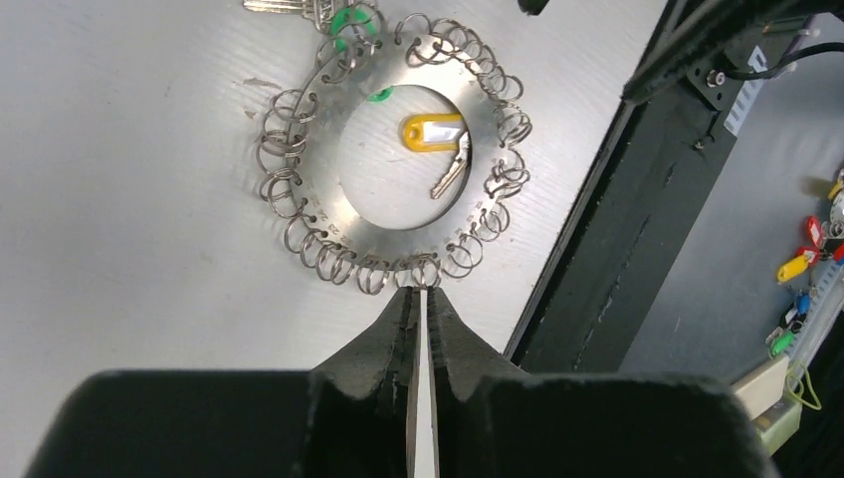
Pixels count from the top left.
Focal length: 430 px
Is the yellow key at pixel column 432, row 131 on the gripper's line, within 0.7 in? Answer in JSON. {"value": false}
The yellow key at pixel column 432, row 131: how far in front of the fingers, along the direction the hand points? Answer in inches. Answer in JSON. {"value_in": 5.4}
